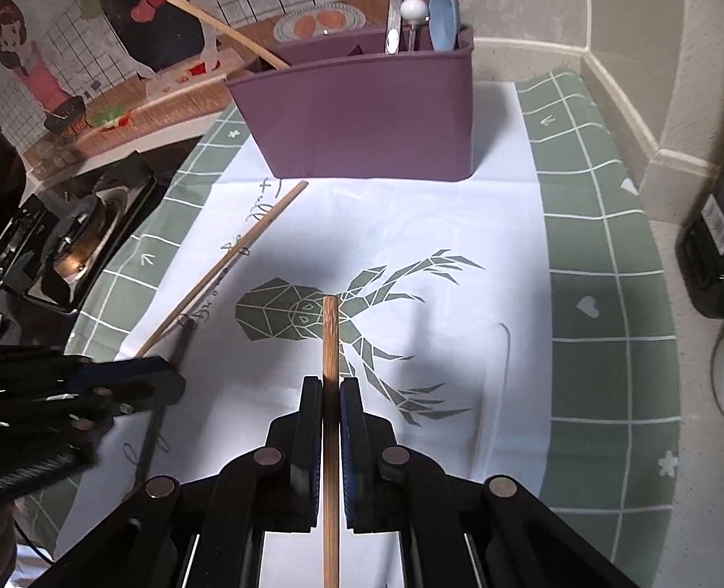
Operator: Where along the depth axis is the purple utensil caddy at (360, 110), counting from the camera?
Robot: 0.218 m
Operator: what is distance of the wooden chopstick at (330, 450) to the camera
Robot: 0.112 m
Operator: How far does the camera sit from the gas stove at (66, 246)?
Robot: 0.302 m
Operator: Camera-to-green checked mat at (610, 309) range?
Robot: 0.170 m
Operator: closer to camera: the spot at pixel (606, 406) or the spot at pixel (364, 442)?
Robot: the spot at pixel (364, 442)
